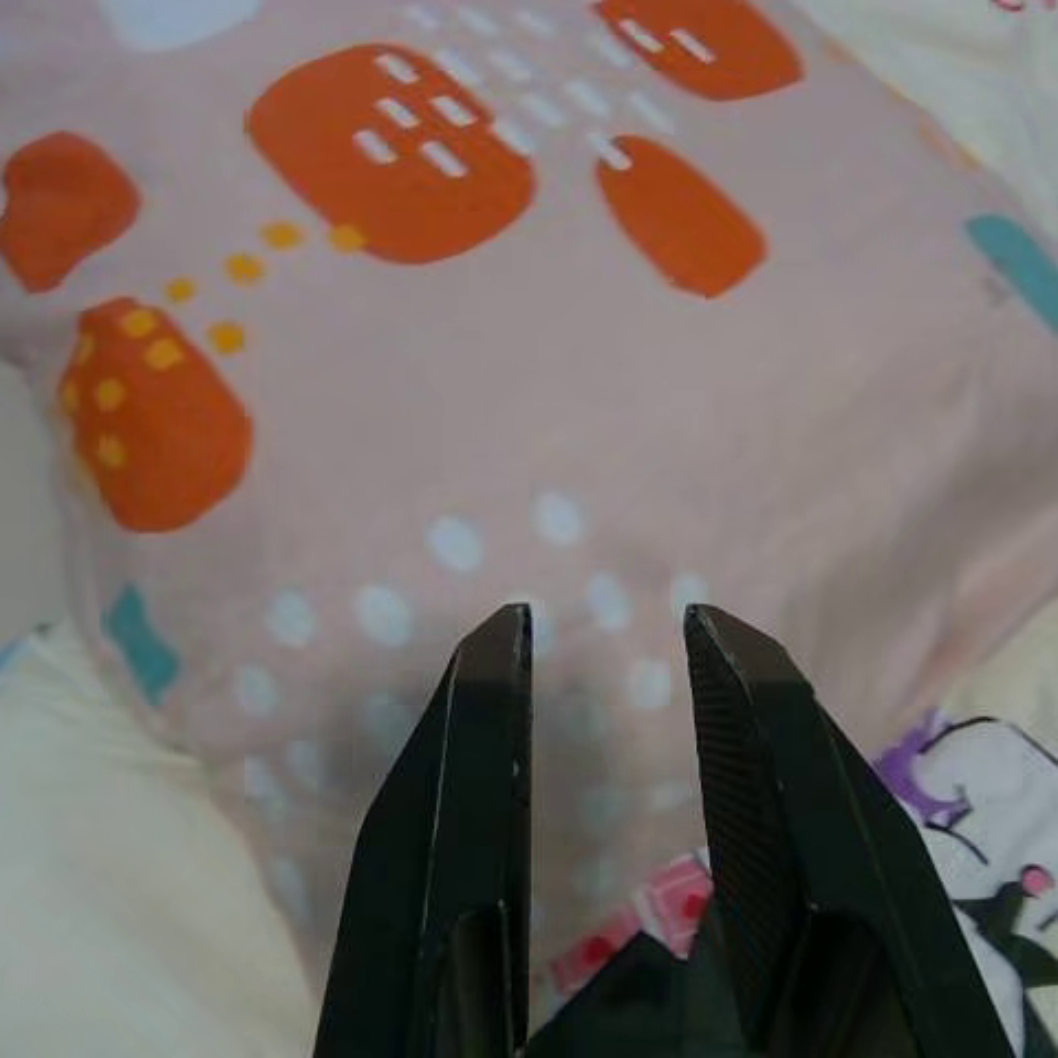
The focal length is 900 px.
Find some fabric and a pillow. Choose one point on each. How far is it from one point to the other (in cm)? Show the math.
Fabric: pixel (47, 898), depth ≈ 24.6 cm
Pillow: pixel (408, 318), depth ≈ 23.4 cm
Difference across the image ≈ 18.7 cm
Depth difference = 24.6 − 23.4 = 1.2 cm
Straight-line distance = √(difference across the image² + depth difference²) = √(18.7² + 1.2²) = 18.7 cm
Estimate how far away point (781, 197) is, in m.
0.268
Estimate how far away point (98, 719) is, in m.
0.270
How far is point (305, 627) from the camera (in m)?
0.214
